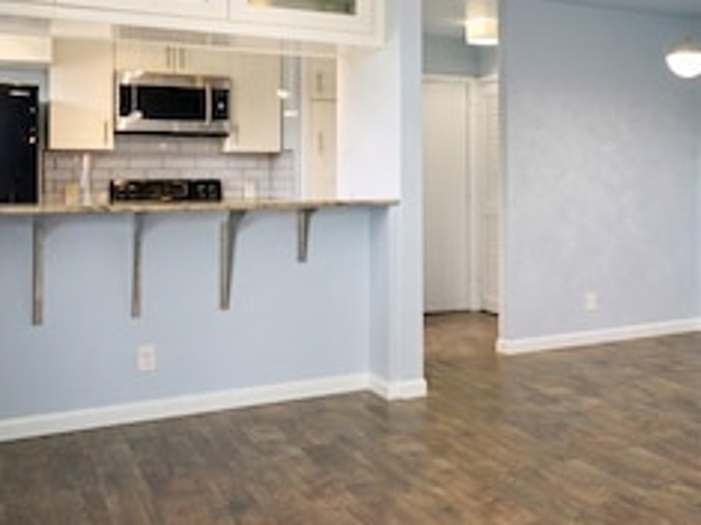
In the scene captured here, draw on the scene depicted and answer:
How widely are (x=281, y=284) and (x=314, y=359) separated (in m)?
0.47

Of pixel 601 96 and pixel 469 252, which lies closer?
pixel 601 96

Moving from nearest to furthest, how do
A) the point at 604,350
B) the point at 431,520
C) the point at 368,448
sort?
the point at 431,520 < the point at 368,448 < the point at 604,350

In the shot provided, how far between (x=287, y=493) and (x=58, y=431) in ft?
5.08

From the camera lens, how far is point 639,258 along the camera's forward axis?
20.9ft

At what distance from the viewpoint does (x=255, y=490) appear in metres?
3.79

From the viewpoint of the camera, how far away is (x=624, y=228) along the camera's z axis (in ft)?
20.7

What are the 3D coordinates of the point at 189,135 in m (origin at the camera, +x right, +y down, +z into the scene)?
(-1.12, -0.96, 7.04)

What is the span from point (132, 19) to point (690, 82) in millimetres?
4002

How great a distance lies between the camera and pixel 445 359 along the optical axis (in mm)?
6051

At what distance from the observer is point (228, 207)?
475 cm

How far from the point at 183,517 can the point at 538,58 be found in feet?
12.5

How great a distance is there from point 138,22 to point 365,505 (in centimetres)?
257

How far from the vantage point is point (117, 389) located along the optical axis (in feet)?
16.3

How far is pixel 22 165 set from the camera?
6.55 metres

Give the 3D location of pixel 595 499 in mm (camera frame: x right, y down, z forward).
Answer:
(922, 886, 3366)

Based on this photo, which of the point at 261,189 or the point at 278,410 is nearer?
the point at 278,410

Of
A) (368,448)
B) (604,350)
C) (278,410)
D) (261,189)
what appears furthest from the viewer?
(261,189)

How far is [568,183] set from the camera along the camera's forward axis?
20.1 ft

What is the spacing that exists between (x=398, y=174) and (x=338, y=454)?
1615 millimetres

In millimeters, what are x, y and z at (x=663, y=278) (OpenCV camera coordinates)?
(2330, 138, 6458)

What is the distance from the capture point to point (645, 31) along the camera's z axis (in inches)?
246

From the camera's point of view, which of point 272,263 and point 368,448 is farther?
point 272,263
